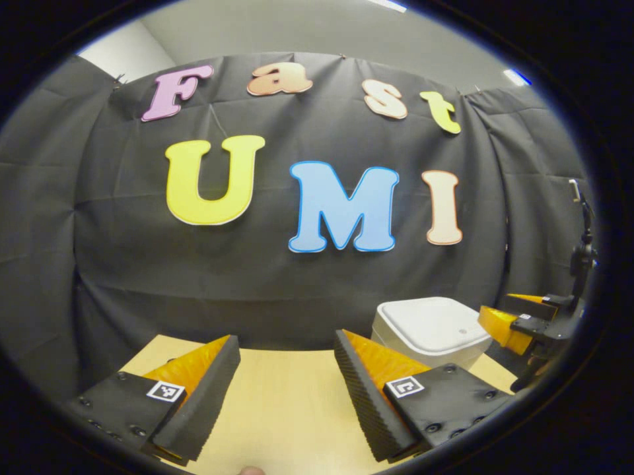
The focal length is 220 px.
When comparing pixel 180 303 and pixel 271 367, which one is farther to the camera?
pixel 180 303

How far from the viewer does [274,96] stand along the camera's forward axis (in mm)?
692

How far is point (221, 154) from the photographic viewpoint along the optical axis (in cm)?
66.1

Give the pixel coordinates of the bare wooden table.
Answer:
[277, 409]

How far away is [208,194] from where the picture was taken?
65.7cm

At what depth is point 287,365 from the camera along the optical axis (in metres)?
0.556

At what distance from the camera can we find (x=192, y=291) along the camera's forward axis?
64.3 cm

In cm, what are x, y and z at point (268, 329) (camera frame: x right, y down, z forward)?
(-16.9, 39.1, 70.5)

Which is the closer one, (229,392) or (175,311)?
(229,392)

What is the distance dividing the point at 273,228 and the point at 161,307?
1.873 ft

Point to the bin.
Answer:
(428, 333)

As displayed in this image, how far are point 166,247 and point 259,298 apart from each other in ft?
1.321

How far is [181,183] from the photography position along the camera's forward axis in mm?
619

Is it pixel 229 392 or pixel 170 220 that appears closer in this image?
pixel 229 392

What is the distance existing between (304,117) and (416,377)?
892mm

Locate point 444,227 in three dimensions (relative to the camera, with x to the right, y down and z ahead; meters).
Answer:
(0.568, -0.050, 0.815)

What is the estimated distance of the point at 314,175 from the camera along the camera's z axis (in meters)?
0.725

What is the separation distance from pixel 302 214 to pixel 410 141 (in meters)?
0.623

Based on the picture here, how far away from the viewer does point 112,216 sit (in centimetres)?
55.3
